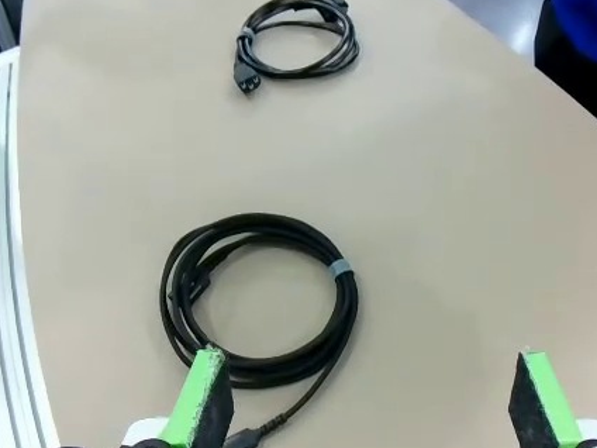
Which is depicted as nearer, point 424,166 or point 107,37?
point 424,166

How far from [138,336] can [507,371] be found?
0.268 meters

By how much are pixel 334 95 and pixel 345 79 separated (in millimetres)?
32

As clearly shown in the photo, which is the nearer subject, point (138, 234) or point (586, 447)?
point (586, 447)

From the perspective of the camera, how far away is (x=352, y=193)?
436 millimetres

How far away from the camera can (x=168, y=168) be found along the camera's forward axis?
46.5 cm

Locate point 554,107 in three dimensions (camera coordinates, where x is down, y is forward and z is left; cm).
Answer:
(-13.3, 51.0, -28.4)

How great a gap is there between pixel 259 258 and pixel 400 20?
411 millimetres

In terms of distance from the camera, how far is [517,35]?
2.341 metres

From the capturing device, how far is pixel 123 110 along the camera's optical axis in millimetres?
523

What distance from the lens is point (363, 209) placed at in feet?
1.394

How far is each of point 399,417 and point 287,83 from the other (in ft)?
1.203

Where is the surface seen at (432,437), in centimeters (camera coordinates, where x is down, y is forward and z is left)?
(13.9, 30.3, -8.5)

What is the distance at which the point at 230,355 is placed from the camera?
0.332 m

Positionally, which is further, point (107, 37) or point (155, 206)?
point (107, 37)

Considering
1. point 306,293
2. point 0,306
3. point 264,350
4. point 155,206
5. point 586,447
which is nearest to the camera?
point 586,447

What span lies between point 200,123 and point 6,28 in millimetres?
1757

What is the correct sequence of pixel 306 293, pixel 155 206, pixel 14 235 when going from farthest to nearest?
pixel 14 235 > pixel 155 206 > pixel 306 293

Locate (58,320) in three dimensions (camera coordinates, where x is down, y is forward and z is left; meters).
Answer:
(0.074, 0.366, 0.190)

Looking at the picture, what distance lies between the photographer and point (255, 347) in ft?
1.148

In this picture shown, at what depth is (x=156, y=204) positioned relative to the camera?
436 millimetres

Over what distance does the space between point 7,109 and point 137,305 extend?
2.075 ft

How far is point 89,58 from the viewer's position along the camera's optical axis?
598 mm
